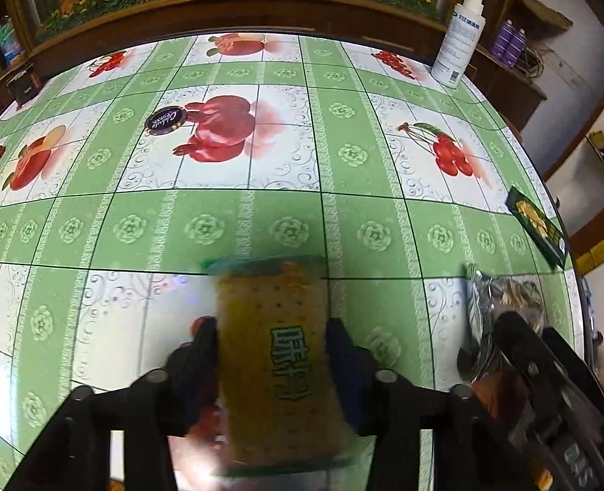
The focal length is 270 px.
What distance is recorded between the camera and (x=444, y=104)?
0.27 meters

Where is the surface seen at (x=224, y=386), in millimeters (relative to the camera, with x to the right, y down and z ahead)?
(-29, 56, 93)

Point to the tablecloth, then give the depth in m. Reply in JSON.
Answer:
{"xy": [240, 221], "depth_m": 0.153}

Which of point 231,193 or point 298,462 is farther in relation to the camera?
point 231,193

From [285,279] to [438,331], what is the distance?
9.7 centimetres

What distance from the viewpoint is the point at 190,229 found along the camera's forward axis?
5.76 inches

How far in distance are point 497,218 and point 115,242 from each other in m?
0.29

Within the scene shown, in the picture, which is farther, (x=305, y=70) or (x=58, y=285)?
(x=305, y=70)

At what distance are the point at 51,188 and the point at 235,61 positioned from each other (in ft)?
0.77

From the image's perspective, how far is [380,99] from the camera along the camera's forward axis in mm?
241

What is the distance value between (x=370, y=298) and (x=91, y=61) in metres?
0.51

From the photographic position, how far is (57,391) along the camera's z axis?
0.285 feet

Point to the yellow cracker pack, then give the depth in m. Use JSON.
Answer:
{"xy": [276, 361], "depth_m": 0.100}

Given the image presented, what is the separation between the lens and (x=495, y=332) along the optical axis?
0.12 meters

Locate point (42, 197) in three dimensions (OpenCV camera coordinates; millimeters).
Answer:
(-212, -44, 142)

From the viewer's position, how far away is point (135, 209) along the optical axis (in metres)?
0.15

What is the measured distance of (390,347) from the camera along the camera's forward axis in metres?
0.13

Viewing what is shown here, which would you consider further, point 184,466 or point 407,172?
point 407,172

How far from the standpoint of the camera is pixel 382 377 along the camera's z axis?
7.5 centimetres
